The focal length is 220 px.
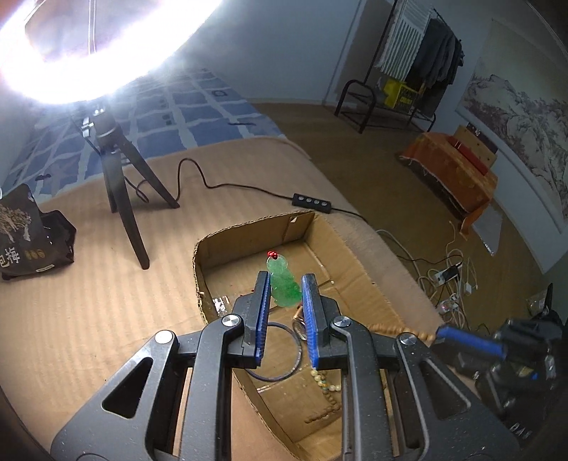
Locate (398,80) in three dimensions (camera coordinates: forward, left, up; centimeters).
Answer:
(143.9, -100.7, 127.6)

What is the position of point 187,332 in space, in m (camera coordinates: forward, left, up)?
(0.208, 0.110, -0.123)

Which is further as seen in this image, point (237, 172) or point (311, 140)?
point (311, 140)

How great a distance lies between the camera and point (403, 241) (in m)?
0.863

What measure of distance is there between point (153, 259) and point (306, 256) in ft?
0.701

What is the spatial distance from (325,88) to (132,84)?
160.9 cm

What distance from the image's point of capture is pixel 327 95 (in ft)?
5.817

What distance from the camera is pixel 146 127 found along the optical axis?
0.479 metres

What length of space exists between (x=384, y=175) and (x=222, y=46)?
1.341 m

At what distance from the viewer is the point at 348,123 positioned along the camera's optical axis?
5.389ft

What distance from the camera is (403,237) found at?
0.880 meters

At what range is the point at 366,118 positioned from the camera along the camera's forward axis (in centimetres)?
145.9

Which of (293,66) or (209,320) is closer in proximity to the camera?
(209,320)

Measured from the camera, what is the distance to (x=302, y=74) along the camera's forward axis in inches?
58.53

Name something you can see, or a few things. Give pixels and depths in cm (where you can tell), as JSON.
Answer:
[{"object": "dark snack bag", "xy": [25, 238]}, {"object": "open cardboard box", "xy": [249, 231], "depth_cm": 25.2}, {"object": "dark bangle", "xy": [280, 351]}, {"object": "green jade pendant", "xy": [283, 284], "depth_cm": 11.9}, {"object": "black tripod", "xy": [121, 192], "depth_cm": 19.6}, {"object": "tan bed cover", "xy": [71, 319]}]

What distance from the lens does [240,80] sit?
130.7cm

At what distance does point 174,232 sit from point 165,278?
7.4cm

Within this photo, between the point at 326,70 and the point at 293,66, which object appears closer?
the point at 293,66
